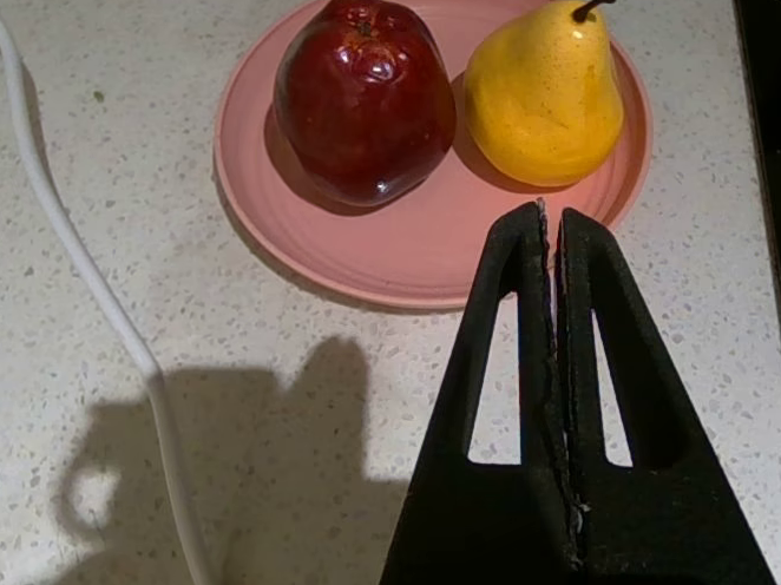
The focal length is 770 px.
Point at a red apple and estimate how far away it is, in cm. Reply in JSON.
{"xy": [362, 79], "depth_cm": 28.9}
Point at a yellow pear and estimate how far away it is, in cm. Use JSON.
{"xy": [540, 77], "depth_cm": 30.2}
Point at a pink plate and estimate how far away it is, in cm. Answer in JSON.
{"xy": [394, 256], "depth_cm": 34.3}
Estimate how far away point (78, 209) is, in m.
0.362
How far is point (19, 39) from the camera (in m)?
0.411
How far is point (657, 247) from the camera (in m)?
0.350
